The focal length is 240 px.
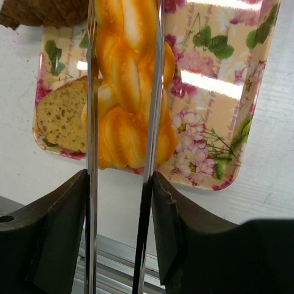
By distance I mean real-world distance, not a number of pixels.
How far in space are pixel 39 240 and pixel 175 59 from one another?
0.660 ft

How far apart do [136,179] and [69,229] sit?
0.151m

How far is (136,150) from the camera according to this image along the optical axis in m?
0.173

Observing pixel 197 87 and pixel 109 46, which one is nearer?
pixel 109 46

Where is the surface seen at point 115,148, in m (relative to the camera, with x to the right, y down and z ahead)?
(-0.023, 0.001, 0.174)

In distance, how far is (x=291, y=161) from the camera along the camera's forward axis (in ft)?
0.709

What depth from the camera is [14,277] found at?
0.058 meters

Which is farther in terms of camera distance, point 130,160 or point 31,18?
point 31,18

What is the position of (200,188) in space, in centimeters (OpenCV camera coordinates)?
(4.8, 3.7, 22.0)

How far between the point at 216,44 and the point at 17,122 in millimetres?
235

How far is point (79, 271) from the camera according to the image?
279mm

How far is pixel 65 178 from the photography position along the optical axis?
0.270 metres

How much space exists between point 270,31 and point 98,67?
0.458 ft

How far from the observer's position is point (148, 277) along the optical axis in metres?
0.261

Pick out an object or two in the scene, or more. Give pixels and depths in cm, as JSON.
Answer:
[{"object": "orange braided loaf", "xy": [124, 80], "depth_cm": 16.5}, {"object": "floral tray", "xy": [209, 104], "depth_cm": 22.4}, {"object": "brown bun", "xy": [44, 12], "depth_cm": 21.4}, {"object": "toast slice", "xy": [63, 113], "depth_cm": 23.7}]

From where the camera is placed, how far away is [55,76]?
0.847 feet

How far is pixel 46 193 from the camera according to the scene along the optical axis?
0.278 meters

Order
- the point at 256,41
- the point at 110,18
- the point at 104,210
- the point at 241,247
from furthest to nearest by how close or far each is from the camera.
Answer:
the point at 104,210, the point at 256,41, the point at 110,18, the point at 241,247
